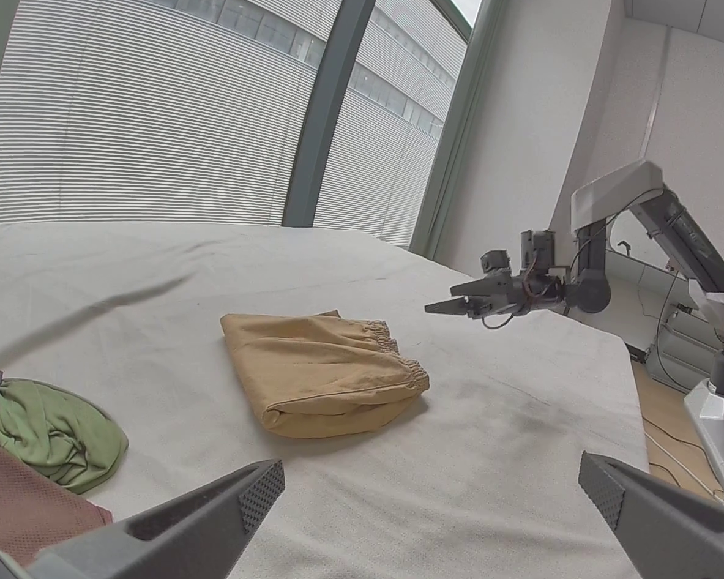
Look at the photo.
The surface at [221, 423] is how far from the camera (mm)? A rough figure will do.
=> Approx. 311 millimetres.
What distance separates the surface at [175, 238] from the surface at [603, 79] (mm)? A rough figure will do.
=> Approx. 2795 millimetres.
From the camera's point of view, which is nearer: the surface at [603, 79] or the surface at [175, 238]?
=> The surface at [175, 238].
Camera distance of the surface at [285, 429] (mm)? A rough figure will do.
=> Approx. 298 millimetres.
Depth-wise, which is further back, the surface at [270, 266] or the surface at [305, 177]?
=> The surface at [305, 177].
